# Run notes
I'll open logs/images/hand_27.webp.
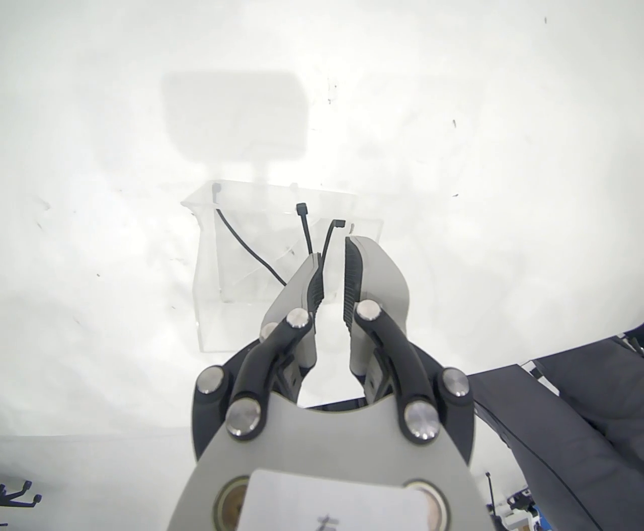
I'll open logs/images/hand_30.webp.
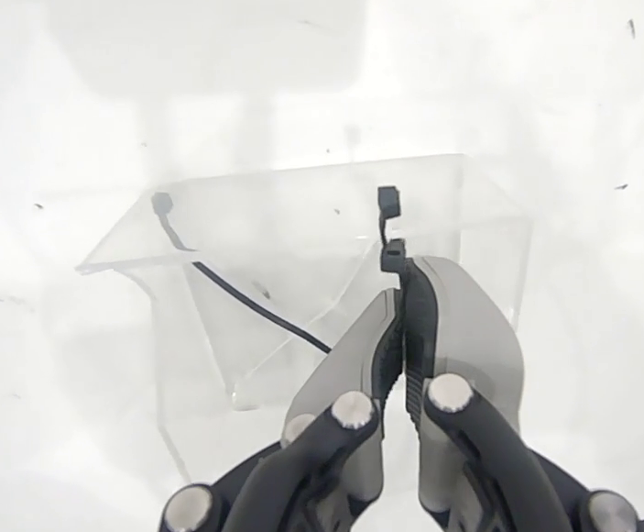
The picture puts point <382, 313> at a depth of 116mm.
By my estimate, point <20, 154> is 123mm from the camera.
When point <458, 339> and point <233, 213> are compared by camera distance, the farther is point <233, 213>.
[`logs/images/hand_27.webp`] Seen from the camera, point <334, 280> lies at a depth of 184mm.
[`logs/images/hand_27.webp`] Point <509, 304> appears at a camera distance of 235mm.
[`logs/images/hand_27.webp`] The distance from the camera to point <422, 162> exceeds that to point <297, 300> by 53mm.
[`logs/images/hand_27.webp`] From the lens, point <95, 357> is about 178mm away.
